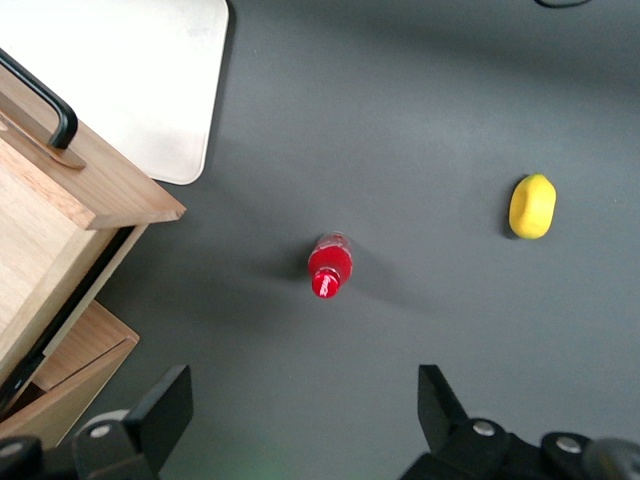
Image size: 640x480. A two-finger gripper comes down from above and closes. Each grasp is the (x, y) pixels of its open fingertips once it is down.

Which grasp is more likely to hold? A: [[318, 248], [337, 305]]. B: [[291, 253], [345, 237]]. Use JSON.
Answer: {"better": "A", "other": "misses"}

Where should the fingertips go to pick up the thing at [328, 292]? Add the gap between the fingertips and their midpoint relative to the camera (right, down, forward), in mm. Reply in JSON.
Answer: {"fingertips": [[306, 267], [351, 277]], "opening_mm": 49, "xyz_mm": [5, 34, 410]}

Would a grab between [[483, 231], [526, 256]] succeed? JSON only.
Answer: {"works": false, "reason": "misses"}

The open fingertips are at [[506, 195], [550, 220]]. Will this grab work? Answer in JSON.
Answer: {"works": true}

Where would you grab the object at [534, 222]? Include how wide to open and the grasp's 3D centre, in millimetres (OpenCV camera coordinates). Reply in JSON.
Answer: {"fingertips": [[500, 194], [556, 219]], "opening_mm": 86, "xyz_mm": [280, -46, 526]}

